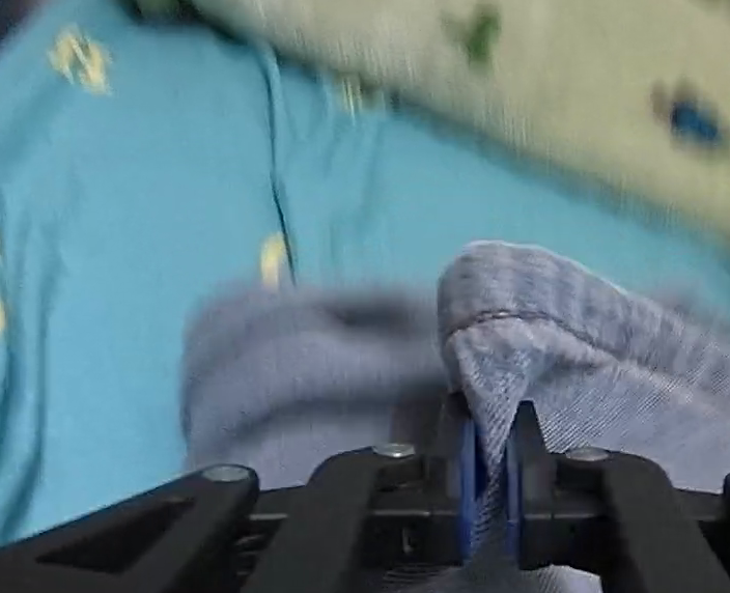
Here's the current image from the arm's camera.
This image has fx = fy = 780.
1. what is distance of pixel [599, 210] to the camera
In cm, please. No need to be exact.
It's roughly 44 centimetres from the lens.
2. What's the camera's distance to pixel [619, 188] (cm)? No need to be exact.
Approximately 45 centimetres.
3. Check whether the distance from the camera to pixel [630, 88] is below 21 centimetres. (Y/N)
N
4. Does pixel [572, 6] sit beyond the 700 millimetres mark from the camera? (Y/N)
N
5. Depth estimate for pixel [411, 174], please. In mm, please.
Depth: 401 millimetres.
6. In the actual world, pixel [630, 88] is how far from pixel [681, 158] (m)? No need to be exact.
I'd say 0.06 metres.
